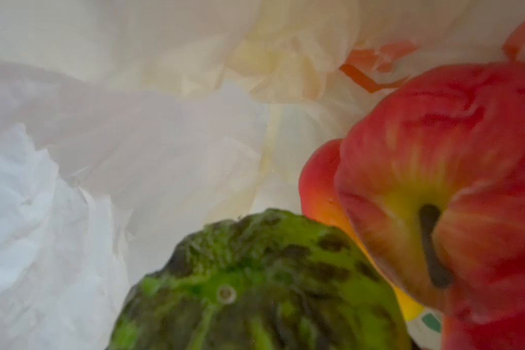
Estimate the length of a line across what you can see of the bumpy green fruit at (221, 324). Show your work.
Real span ≈ 5.9 cm
Endpoints: (116, 324), (403, 324)
Span in the image = 403 - 116 = 287 px
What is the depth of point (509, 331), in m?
0.097
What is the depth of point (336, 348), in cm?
6.0
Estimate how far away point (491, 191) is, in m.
0.081
